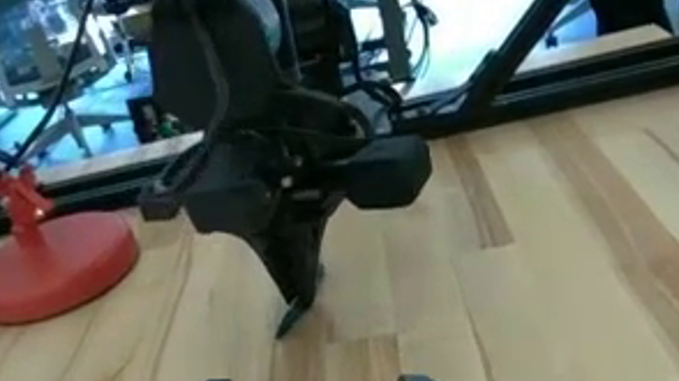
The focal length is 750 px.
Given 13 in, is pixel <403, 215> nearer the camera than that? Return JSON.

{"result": false}

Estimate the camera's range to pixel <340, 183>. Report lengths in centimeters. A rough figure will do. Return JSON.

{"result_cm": 45}

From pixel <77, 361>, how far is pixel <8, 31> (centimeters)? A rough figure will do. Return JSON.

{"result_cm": 380}

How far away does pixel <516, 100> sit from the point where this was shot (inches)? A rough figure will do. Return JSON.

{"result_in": 29}

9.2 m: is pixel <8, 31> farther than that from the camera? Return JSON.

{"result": false}

